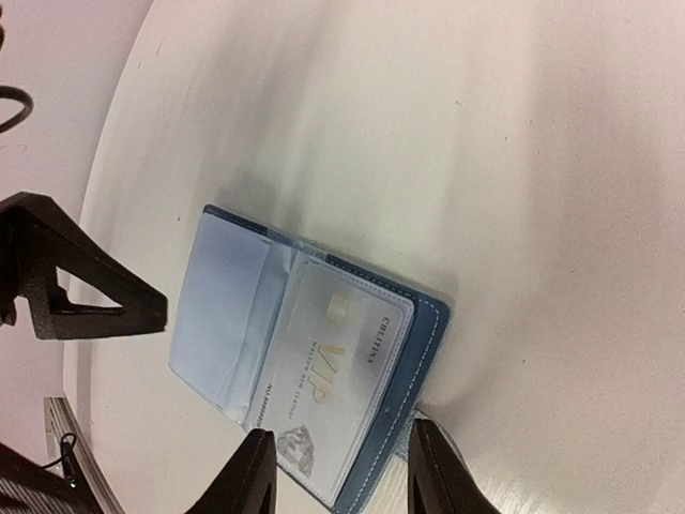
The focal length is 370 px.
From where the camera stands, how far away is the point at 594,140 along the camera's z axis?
96 mm

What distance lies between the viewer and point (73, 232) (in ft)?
0.40

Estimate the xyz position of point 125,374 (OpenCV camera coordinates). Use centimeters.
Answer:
(-19.0, 10.6, 28.6)

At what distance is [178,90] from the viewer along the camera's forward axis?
286 mm

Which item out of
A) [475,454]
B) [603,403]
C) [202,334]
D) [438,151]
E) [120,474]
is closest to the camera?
[603,403]

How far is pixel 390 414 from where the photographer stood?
124mm

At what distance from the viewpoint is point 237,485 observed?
6.4 centimetres

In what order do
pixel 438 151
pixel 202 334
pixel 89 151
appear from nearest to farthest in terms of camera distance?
pixel 438 151 → pixel 202 334 → pixel 89 151

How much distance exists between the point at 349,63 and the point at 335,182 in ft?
0.21

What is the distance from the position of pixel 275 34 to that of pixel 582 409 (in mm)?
252

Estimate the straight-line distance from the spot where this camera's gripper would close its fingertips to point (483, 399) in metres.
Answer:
0.05

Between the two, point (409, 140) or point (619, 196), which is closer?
point (619, 196)

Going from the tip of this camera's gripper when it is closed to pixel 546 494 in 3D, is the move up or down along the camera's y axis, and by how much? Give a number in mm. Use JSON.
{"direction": "down", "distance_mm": 27}

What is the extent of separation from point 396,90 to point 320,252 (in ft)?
0.26

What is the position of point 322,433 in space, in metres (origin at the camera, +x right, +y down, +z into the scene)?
(-0.005, 0.071, 0.138)

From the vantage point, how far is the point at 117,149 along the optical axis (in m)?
0.38

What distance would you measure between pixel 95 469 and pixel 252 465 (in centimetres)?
45.1

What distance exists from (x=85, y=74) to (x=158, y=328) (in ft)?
1.71

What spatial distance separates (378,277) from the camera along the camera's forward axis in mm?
138

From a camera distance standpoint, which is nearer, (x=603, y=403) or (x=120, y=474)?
(x=603, y=403)

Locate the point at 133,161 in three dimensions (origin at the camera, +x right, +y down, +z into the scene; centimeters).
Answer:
(-20.6, -9.9, 32.9)

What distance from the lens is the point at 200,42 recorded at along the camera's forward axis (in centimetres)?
27.8

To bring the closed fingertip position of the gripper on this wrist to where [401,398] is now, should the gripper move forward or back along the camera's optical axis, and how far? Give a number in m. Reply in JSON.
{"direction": "forward", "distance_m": 0.030}

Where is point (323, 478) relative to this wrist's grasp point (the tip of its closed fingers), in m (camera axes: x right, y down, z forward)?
(-0.004, 0.040, 0.042)

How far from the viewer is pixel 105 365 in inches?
12.75

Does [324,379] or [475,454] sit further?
[324,379]

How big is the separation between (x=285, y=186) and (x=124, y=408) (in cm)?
26.9
